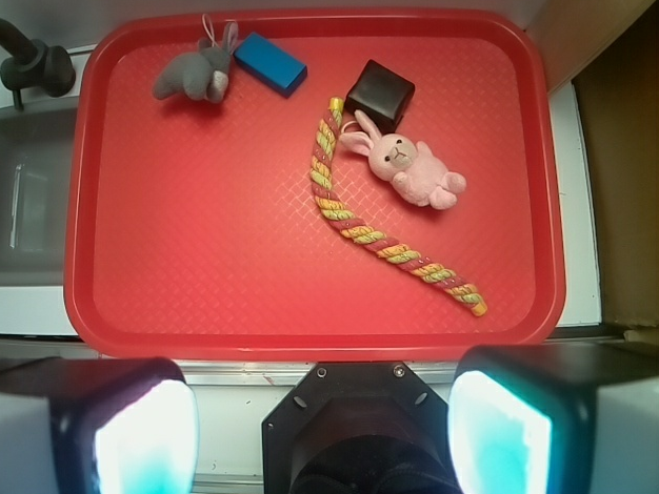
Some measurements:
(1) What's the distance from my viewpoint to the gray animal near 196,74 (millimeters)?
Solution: 257 millimeters
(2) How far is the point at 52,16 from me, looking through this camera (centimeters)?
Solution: 28.3 centimeters
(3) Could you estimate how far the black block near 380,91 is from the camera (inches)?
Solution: 11.2 inches
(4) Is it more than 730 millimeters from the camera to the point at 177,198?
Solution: no
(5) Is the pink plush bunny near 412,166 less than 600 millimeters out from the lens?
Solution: yes
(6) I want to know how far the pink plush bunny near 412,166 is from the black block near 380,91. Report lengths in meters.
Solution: 0.071 meters
